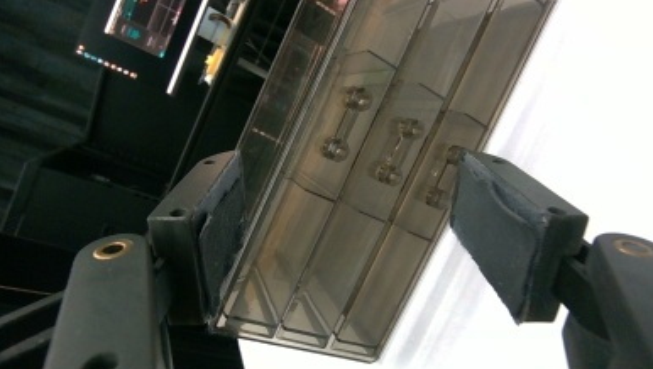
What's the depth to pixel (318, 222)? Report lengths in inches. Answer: I'd estimate 7.2 inches.
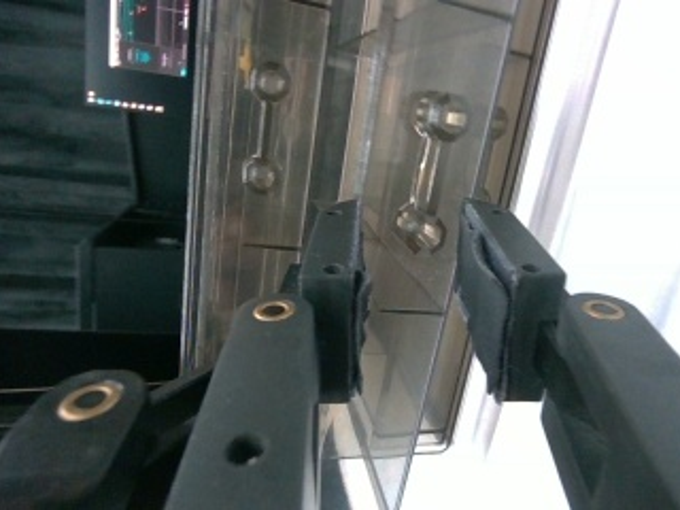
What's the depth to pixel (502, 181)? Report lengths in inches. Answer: I'd estimate 6.0 inches.
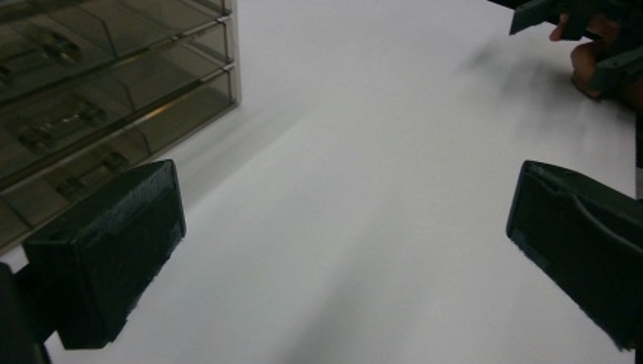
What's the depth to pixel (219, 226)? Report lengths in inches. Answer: I'd estimate 7.4 inches.
